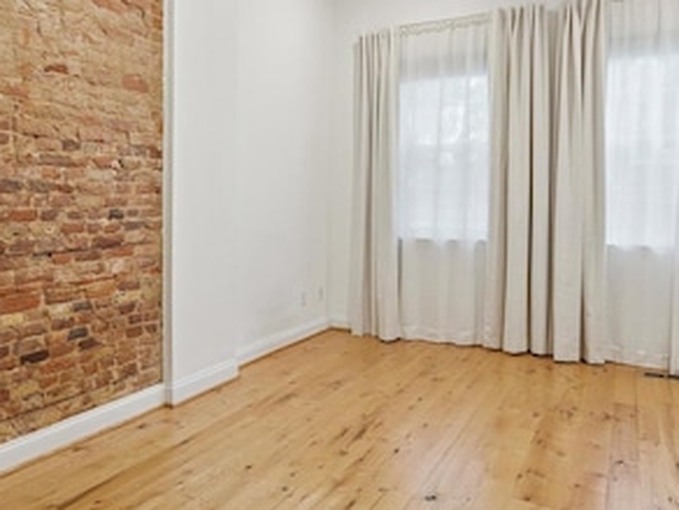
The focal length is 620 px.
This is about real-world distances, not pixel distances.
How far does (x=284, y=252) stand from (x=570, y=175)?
207cm

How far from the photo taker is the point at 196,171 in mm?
3335

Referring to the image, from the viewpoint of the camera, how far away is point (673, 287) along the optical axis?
4179 mm

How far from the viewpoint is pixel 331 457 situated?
2720 millimetres

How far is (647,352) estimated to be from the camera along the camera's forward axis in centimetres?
431

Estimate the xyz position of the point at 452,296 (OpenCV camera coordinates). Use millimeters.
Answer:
(848, 297, 4808)

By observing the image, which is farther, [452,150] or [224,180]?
[452,150]

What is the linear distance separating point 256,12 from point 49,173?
2054mm

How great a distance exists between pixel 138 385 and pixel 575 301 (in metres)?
2.91

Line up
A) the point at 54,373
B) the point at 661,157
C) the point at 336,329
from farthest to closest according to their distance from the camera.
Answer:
the point at 336,329 > the point at 661,157 > the point at 54,373

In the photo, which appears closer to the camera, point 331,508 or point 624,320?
point 331,508

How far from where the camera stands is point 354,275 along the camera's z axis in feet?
16.3

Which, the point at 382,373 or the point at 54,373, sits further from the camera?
the point at 382,373

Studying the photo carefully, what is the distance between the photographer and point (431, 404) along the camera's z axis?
11.3 ft

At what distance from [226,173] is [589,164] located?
2.47 meters

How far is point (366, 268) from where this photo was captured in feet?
16.2

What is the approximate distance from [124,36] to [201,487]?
2.03 metres

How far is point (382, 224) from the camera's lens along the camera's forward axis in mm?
4854

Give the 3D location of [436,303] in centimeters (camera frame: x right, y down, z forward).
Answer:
(73, 35, 487)

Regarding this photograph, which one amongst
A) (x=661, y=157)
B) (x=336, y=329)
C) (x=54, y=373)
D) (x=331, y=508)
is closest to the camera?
(x=331, y=508)

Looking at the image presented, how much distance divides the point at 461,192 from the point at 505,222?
1.34 ft

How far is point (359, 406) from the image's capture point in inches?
133

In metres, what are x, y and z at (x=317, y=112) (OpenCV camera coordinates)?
(-0.18, -1.13, 4.83)
